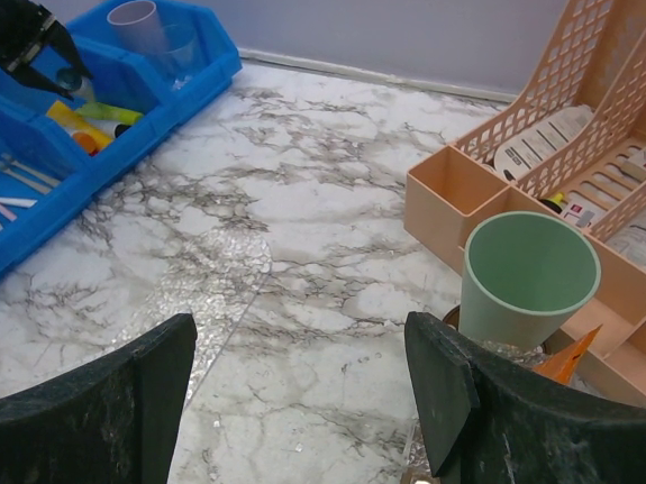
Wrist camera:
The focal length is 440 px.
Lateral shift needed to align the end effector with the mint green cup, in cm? 18.1 cm to the right
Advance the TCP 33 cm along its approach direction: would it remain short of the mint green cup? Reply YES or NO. NO
